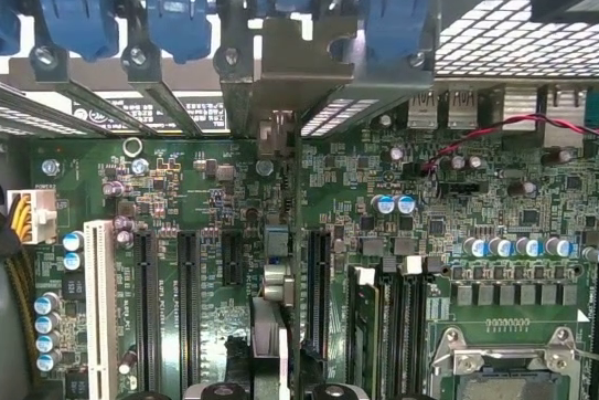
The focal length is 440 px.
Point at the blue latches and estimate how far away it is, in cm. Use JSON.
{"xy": [76, 8], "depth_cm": 7.9}
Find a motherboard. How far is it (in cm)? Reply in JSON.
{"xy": [198, 206], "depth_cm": 20.6}
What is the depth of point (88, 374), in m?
0.208
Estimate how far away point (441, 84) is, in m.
0.176
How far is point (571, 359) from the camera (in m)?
0.213
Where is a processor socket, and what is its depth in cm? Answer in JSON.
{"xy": [500, 383], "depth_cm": 21.3}
